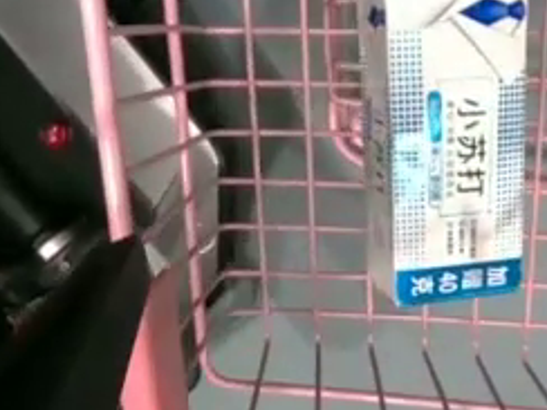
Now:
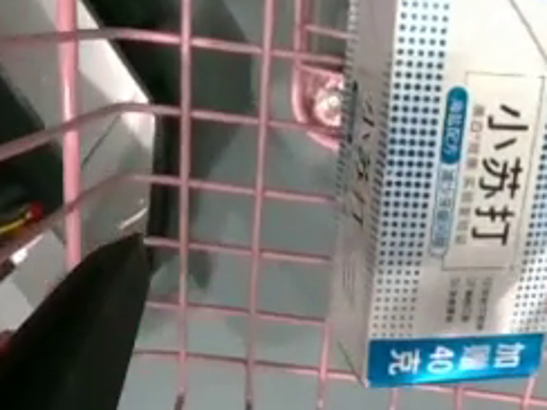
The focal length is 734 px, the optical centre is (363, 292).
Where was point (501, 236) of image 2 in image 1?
[478, 189]
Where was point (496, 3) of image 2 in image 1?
[452, 33]
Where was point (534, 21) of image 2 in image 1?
[479, 41]
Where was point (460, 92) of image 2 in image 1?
[436, 94]
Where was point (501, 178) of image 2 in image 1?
[472, 148]
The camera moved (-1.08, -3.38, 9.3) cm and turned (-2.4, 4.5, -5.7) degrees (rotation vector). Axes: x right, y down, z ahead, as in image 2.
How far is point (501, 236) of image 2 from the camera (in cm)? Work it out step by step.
In image 1: (478, 189)
Lens distortion: small
Without the rotation = (478, 189) rotated by (2.4, -4.5, 5.7) degrees = (431, 168)
Disparity in x = 431 - 501 = -70 px
Pixels from centre = 431 - 363 = 68 px
Depth = (focal length * move right - pixels from centre * move ahead) / disparity = (734 * (-1.08) - 68 * 9.3) / (-70) = (-792.72 - 632.4) / (-70) = -1425.12 / (-70) = 20.4 cm
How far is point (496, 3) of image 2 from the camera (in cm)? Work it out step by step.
In image 1: (452, 33)
Lens distortion: small
Without the rotation = (452, 33) rotated by (2.4, -4.5, 5.7) degrees = (422, 8)
Disparity in x = 422 - 496 = -74 px
Pixels from centre = 422 - 363 = 59 px
Depth = (focal length * move right - pixels from centre * move ahead) / disparity = (734 * (-1.08) - 59 * 9.3) / (-74) = (-792.72 - 548.7) / (-74) = -1341.42 / (-74) = 18.1 cm
